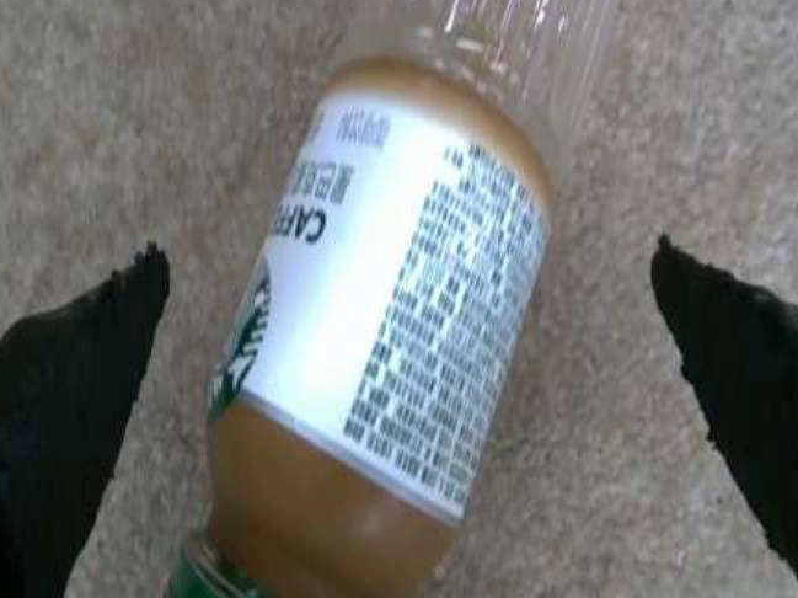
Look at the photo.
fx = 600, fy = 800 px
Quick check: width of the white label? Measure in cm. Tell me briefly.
4.8 centimetres, roughly.
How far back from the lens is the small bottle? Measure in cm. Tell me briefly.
About 9.7 centimetres.
